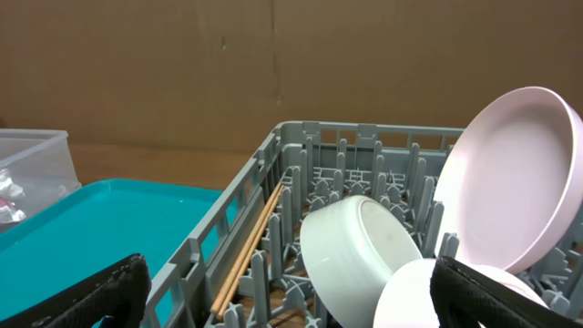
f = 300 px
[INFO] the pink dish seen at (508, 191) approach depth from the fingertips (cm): 17.0
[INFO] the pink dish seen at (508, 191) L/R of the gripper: right
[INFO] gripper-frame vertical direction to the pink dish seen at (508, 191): down
